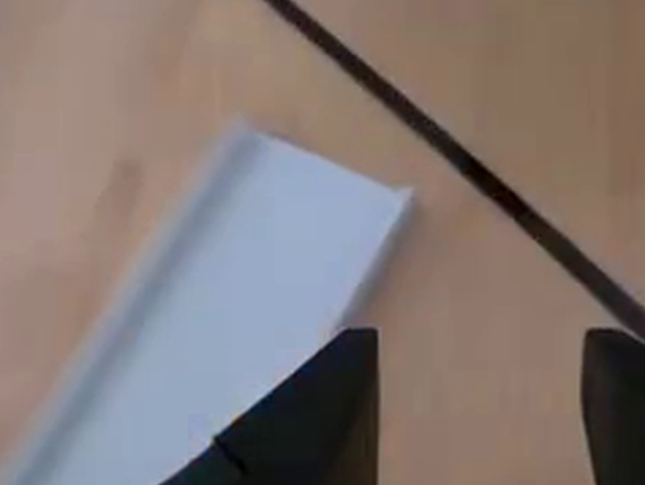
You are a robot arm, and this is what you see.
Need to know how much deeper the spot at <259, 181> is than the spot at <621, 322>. 39 millimetres
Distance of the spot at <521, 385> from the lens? 177 millimetres
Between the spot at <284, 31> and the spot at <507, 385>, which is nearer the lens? the spot at <507, 385>
